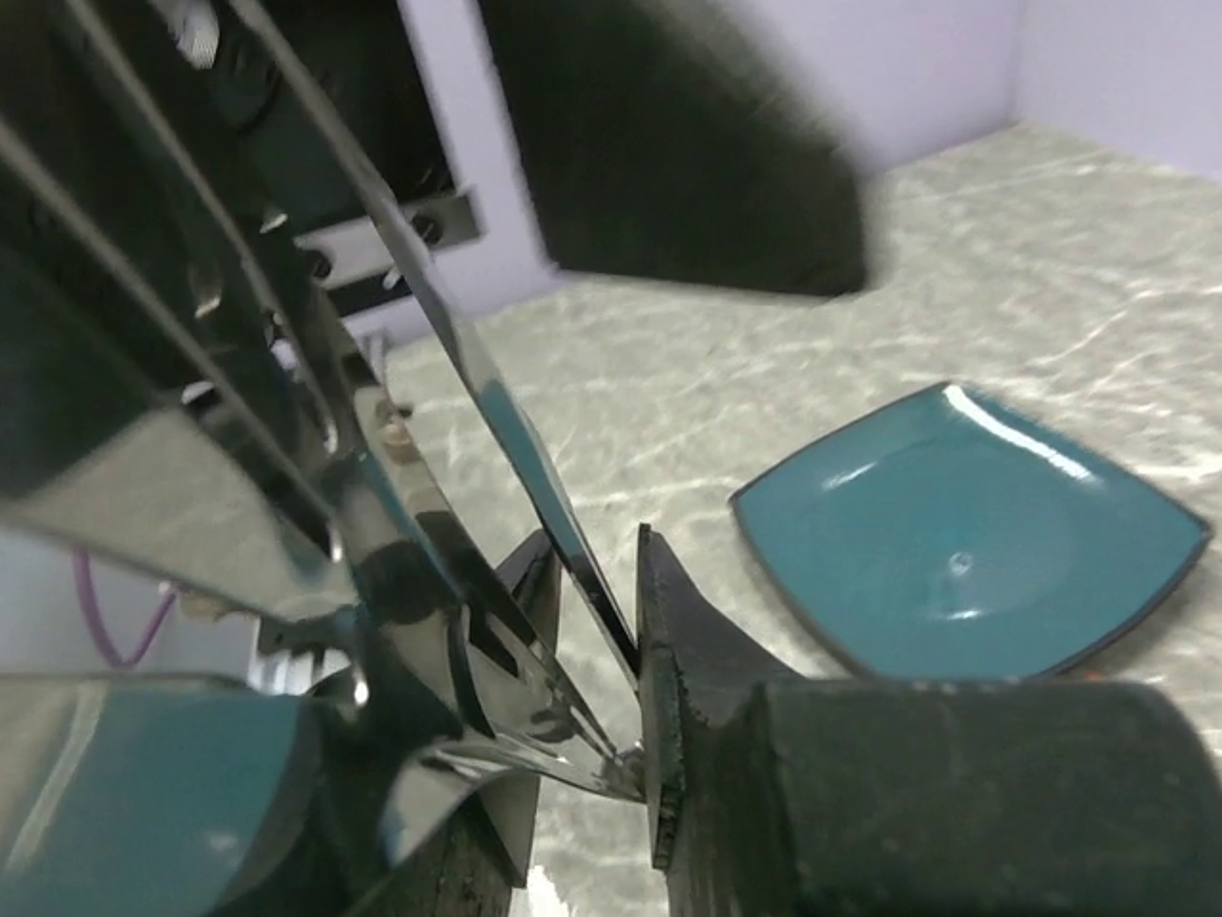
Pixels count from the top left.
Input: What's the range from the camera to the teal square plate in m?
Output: Roughly 0.392 meters from the viewpoint.
